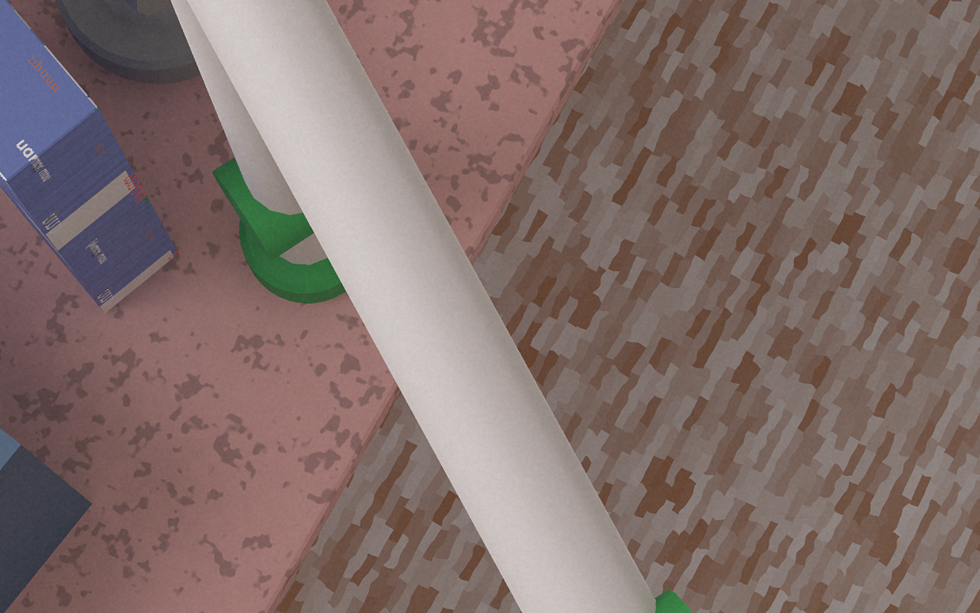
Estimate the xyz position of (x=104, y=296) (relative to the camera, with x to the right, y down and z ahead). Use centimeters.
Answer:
(-21.0, -0.6, 144.8)

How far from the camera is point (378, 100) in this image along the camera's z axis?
0.919m

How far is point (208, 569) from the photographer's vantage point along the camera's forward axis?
4.757ft

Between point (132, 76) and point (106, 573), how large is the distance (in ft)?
0.910

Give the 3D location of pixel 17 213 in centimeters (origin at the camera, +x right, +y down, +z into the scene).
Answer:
(-26.4, -5.2, 149.0)

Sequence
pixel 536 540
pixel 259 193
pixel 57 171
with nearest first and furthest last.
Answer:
pixel 536 540 → pixel 57 171 → pixel 259 193

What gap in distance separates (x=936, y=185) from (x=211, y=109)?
0.860 metres

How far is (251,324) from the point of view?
4.845ft

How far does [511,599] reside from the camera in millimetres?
2118

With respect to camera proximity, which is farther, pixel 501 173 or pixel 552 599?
pixel 501 173

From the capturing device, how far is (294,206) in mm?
1321

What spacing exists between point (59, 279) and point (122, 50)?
13.2cm

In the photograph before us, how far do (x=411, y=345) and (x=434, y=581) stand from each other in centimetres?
123.6

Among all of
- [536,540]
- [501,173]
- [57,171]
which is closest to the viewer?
[536,540]

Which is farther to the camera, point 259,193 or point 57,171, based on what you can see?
point 259,193

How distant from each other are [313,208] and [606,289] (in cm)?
126.6

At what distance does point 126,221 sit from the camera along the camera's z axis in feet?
4.476

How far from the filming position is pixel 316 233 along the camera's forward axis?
919 mm

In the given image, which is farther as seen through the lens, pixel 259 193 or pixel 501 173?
pixel 501 173

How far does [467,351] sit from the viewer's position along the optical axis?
90.1 cm

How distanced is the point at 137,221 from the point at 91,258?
30mm

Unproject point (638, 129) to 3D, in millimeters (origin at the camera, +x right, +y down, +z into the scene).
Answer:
(123, -146, 2194)

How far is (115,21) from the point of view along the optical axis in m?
1.475
